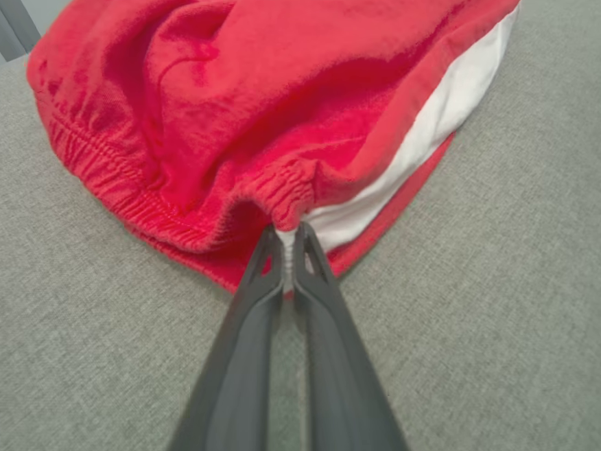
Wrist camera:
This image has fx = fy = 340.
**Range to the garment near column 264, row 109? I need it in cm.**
About 13.3 centimetres.

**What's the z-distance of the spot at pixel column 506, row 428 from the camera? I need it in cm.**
About 11.9 centimetres.

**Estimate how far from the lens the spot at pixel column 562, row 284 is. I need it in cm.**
About 15.0 centimetres.

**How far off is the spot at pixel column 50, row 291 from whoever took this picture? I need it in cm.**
About 12.7 centimetres.

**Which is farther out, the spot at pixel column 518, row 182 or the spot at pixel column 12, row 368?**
The spot at pixel column 518, row 182.

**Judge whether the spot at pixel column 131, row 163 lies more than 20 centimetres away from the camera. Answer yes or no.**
No.

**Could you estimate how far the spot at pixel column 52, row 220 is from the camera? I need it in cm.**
About 14.6 centimetres.

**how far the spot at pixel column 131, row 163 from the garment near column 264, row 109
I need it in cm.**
About 5.9 centimetres.

